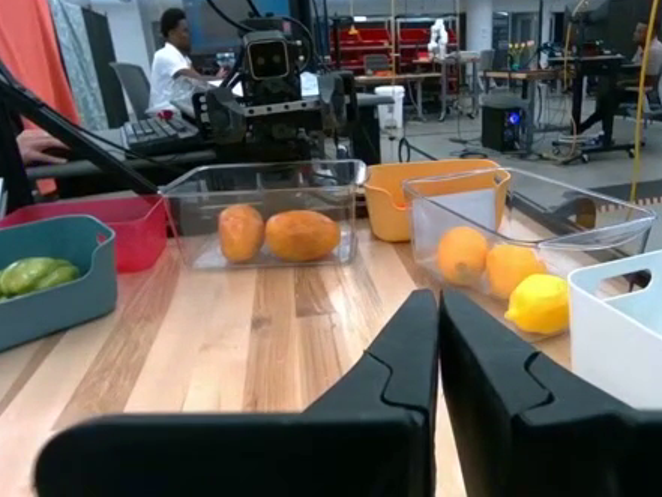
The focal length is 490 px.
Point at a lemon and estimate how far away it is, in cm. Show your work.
Location: (536, 314)
Edges: (537, 274), (537, 332)
Span in the image = 332 - 274 = 58 px
True span ≈ 5.0 cm
Distance from the camera = focal length · true span / span in the image = 490 · 5.0 / 58 = 42.2 cm
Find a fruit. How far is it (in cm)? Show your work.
Location: (239, 219)
Edges: (240, 204), (240, 262)
Span in the image = 262 - 204 = 58 px
True span ≈ 7.1 cm
Distance from the camera = focal length · true span / span in the image = 490 · 7.1 / 58 = 60.0 cm
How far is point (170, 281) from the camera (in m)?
0.563
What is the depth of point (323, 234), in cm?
59.5
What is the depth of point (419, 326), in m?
0.085
